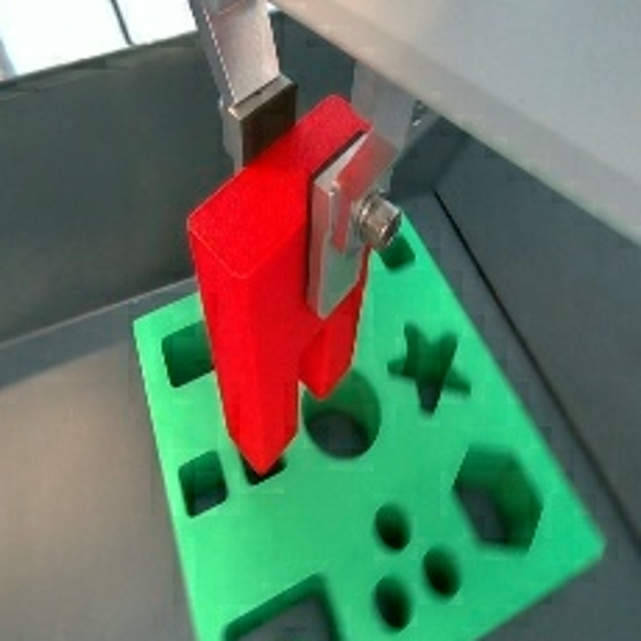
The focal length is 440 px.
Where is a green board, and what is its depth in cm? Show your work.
Pixel: (413, 508)
Opposite edges: (176, 533), (528, 417)
Size in the image = √((528 - 176)² + (533 - 417)²) = 371 px
True size ≈ 23.1 cm
Distance from the camera = focal length × true size / size in the image = 440 × 23.1 / 371 = 27.4 cm
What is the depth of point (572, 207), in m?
0.34
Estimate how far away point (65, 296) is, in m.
0.37
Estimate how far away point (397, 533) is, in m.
0.27
